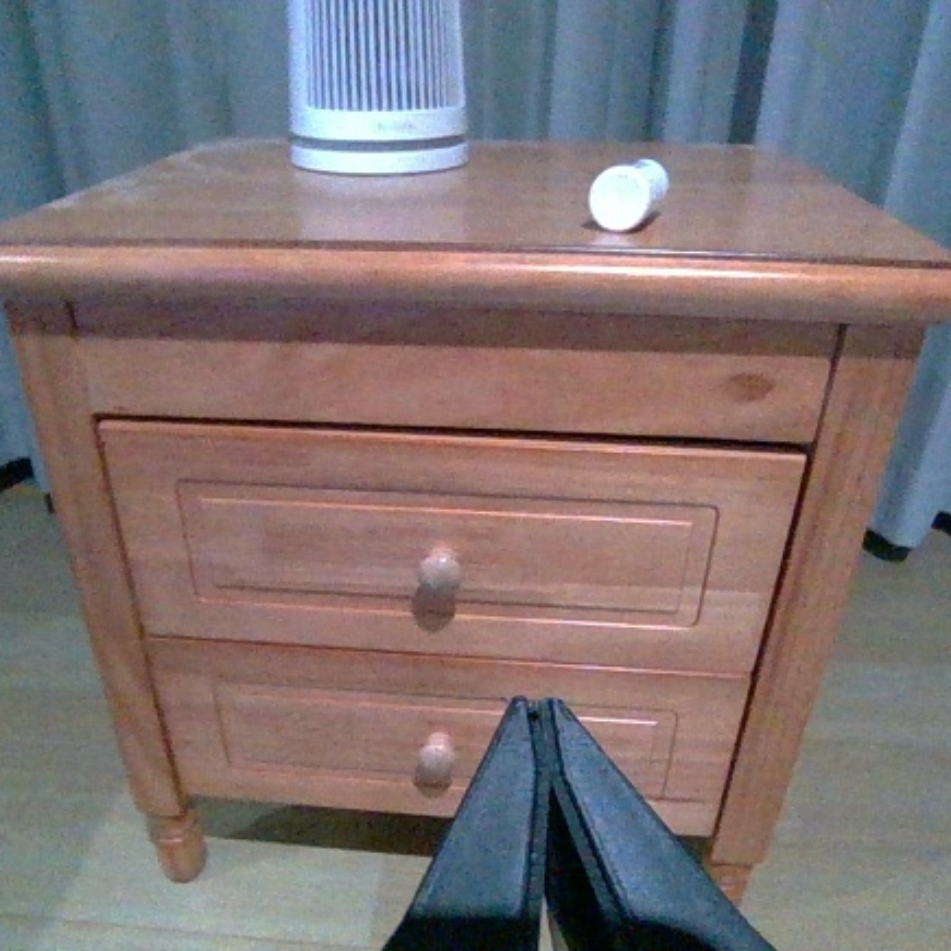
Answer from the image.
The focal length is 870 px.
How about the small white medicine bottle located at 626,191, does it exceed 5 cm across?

nope

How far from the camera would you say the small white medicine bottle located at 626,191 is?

42.6 cm

